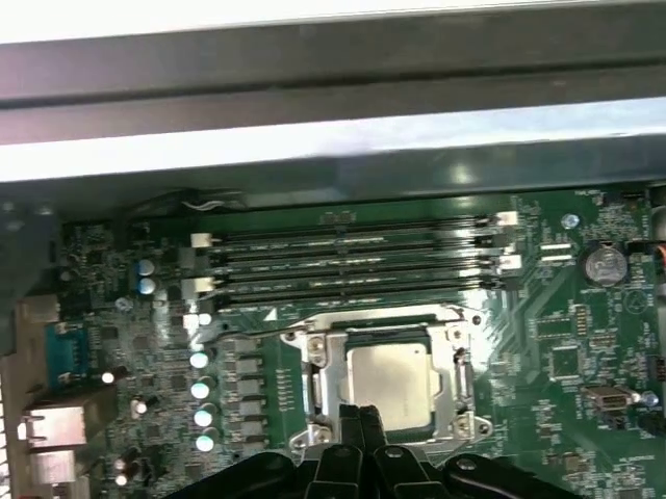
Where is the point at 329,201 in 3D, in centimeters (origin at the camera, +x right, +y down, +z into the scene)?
(-0.2, -2.6, 20.2)

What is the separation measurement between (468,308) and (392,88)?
16.9 cm

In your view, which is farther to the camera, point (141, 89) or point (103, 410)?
point (103, 410)

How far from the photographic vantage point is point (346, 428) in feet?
0.443

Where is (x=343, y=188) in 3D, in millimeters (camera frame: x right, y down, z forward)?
(5, -29, 183)

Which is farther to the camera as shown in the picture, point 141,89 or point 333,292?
point 333,292

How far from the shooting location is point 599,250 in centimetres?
20.4

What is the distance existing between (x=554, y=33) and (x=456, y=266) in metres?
0.157

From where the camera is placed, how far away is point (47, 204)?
15.1 centimetres

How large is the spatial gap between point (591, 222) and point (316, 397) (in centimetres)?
16.6

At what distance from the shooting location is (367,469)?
4.41 inches

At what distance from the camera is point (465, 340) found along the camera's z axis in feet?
0.667

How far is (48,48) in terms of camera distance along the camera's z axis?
55mm

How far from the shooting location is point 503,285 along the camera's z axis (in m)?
0.199

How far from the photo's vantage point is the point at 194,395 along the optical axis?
0.206 metres

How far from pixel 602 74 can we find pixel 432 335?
0.518ft

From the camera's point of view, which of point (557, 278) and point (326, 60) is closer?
point (326, 60)

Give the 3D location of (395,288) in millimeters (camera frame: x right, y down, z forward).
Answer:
(31, 17, 206)

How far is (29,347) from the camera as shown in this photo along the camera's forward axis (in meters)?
0.183

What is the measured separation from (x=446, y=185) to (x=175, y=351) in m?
0.155

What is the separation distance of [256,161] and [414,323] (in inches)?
6.41
